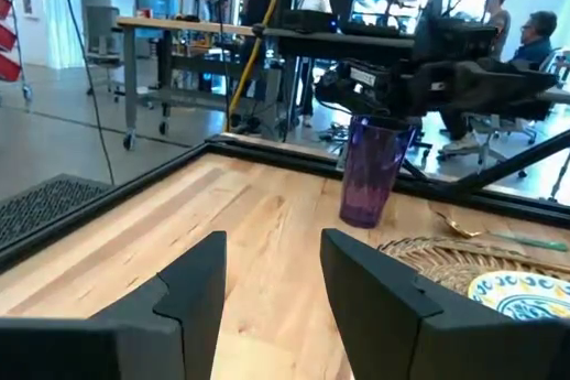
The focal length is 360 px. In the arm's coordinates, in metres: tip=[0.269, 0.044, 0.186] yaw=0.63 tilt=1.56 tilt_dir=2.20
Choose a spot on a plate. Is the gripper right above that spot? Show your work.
Plate: at (529, 296)
Going straight down, the gripper lands: below the image
Gap right in the image ≈ 0.328 m
Gap up in the image ≈ 0.231 m
Image right, in the arm's axes = (cos(yaw), sin(yaw)) = (cos(0.63), sin(0.63)) = (0.808, 0.589)
Image up, in the arm's axes = (-sin(yaw), cos(yaw)) = (-0.589, 0.808)
Move = gap right * image right + gap up * image up = 0.328 * (0.808, 0.589) + 0.231 * (-0.589, 0.808) = (0.129, 0.380) m
New position = tip + move = (0.269, 0.044) + (0.129, 0.380) = (0.398, 0.424) m
Distance to move = sqrt(0.129^2 + 0.380^2) = 0.401 m
Lined up (within 0.02 m)? 0.401 >= 0.02, so no
